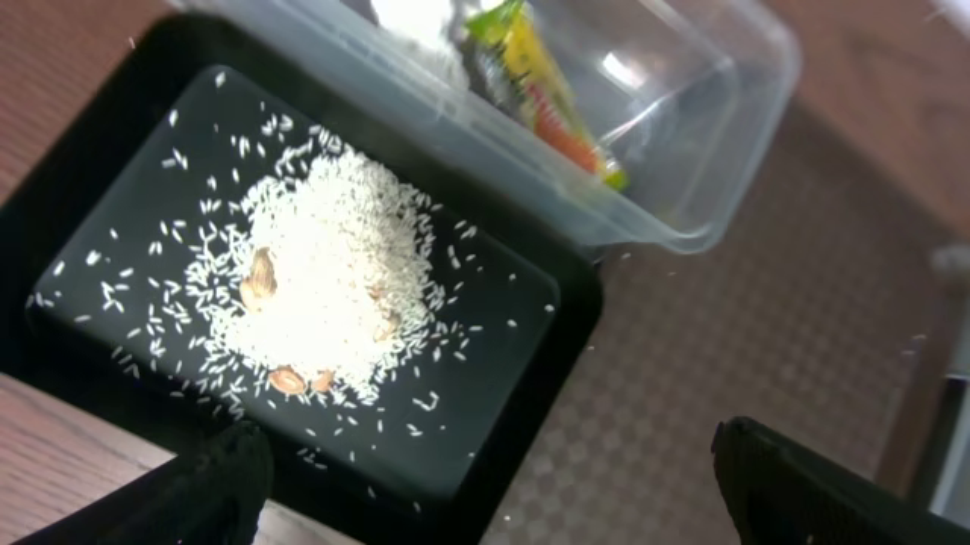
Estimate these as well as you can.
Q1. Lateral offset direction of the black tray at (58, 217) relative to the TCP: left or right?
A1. Left.

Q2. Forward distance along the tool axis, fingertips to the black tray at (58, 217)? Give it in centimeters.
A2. Roughly 15.7cm ahead of the tips.

